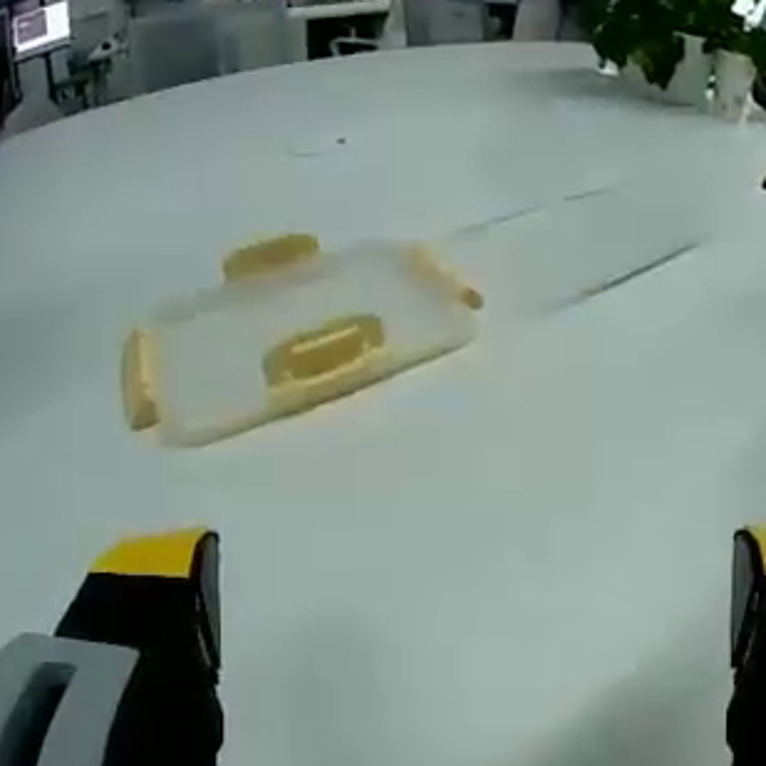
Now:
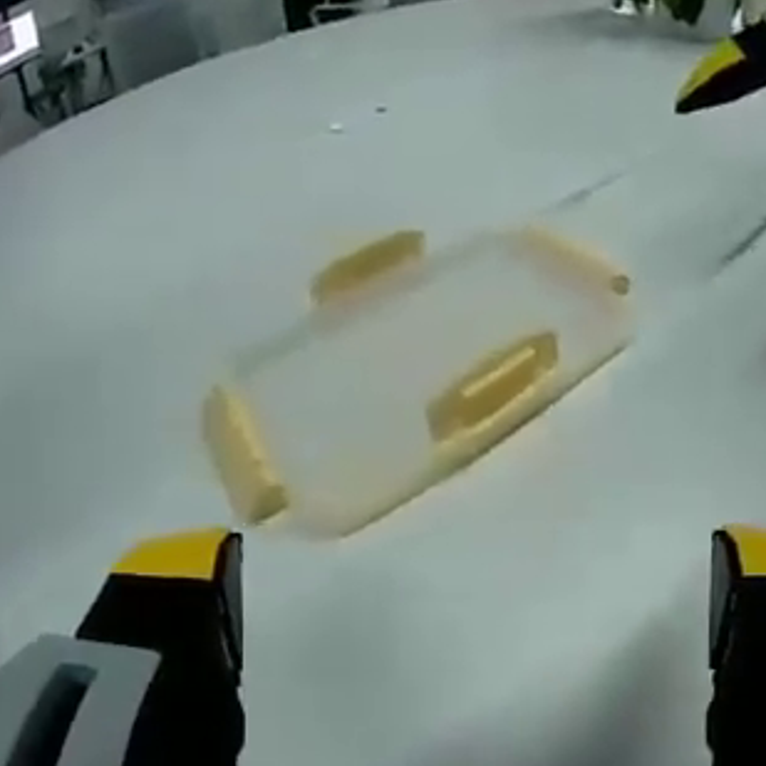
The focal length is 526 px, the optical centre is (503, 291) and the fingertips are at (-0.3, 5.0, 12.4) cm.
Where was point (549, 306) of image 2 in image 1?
[405, 306]
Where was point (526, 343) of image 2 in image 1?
[353, 320]
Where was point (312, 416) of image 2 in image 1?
[196, 361]
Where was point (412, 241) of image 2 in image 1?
[306, 243]
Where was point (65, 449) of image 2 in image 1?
[16, 368]
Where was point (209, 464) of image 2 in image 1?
[117, 387]
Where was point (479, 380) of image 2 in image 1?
[307, 342]
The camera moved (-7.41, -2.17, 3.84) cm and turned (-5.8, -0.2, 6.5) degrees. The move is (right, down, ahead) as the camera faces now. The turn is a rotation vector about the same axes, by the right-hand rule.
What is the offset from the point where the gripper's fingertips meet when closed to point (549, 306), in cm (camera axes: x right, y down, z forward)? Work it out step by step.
Match in image 1: (405, 306)
Lens distortion: small
With the camera's turn undone = (405, 306) rotated by (5.8, 0.2, -6.5) degrees = (406, 264)
Disparity in x = 406 - 549 = -143 px
Pixels from centre = 406 - 503 = -97 px
Depth = (focal length · move right - pixels from centre · move ahead) / disparity = (526 · (-7.41) - (-97) · 3.84) / (-143) = (-3897.66 - (-372.48)) / (-143) = -3525.18 / (-143) = 24.7 cm
Right of the camera = (x - centre x) · depth / focal length = (549 - 503) · 24.7 / 526 = 2.2 cm
Down from the camera = (y - centre y) · depth / focal length = (306 - 291) · 24.7 / 526 = 0.7 cm
From the fingertips = (right, down, depth) - fingertips = (2.2, 0.7, 24.7) - (-0.3, 5.0, 12.4) = (2.5, -4.3, 12.3) cm
Between the fingers? no
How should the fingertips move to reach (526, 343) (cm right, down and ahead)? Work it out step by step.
Match in image 1: (353, 320)
Lens distortion: small
With the camera's turn undone = (353, 320) rotated by (5.8, 0.2, -6.5) degrees = (357, 283)
Disparity in x = 357 - 526 = -169 px
Pixels from centre = 357 - 503 = -146 px
Depth = (focal length · move right - pixels from centre · move ahead) / disparity = (526 · (-7.41) - (-146) · 3.84) / (-169) = (-3897.66 - (-560.64)) / (-169) = -3337.02 / (-169) = 19.7 cm
Right of the camera = (x - centre x) · depth / focal length = (526 - 503) · 19.7 / 526 = 0.9 cm
Down from the camera = (y - centre y) · depth / focal length = (343 - 291) · 19.7 / 526 = 1.9 cm
From the fingertips = (right, down, depth) - fingertips = (0.9, 1.9, 19.7) - (-0.3, 5.0, 12.4) = (1.2, -3.1, 7.3) cm
Between the fingers? no
